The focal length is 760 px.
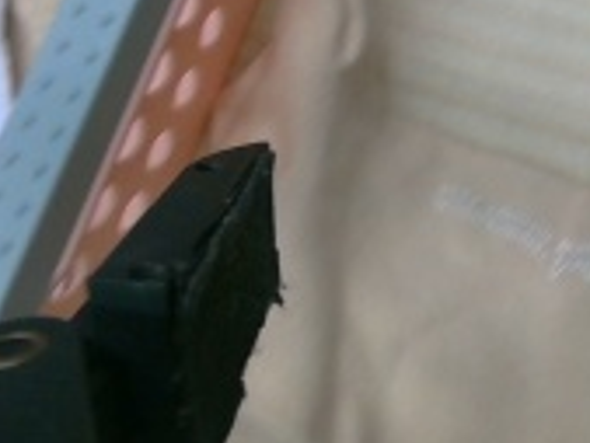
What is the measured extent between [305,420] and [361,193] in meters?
0.056

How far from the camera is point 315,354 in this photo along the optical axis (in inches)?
7.44

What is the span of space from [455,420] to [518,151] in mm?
66

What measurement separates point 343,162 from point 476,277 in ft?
0.142

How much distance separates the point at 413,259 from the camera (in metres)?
0.184

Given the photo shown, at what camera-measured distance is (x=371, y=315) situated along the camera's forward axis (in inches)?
7.33

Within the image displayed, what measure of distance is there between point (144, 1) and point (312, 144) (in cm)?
8.0

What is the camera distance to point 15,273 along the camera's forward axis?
117mm

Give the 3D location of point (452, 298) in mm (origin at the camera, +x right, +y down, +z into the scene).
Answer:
(38, 18, 181)

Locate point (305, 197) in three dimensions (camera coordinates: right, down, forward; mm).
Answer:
(3, -6, 192)

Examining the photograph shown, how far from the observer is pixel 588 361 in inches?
6.79

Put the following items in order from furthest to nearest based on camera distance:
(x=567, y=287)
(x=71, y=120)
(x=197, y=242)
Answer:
(x=567, y=287)
(x=71, y=120)
(x=197, y=242)

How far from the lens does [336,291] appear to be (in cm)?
18.9

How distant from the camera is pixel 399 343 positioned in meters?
0.184

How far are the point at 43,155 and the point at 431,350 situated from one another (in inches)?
4.06

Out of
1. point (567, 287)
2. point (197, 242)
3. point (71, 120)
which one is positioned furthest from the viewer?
point (567, 287)

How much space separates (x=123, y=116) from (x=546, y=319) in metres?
0.107

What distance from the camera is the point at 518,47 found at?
181 mm

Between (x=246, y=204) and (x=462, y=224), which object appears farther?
(x=462, y=224)

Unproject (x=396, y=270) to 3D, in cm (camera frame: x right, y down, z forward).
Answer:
(2.5, 1.2, 18.5)

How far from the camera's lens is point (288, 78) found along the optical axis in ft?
0.633

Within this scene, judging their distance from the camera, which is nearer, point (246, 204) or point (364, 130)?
point (246, 204)
